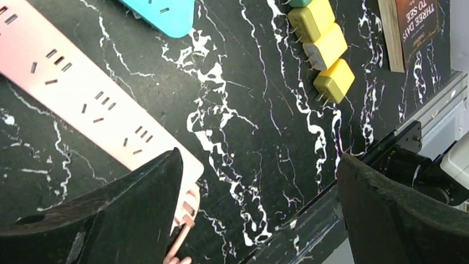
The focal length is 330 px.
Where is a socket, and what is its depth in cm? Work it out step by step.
Location: (39, 59)
Edge pixels: (65, 119), (106, 75)
Size in the image = sqrt((106 - 65)^2 + (119 - 75)^2) = 60 px
Real size: about 4.3 cm
Depth = focal length * real size / size in the image = 330 * 4.3 / 60 = 23.6 cm
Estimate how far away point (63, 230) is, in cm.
6.1
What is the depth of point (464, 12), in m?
0.625
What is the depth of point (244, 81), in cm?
35.7
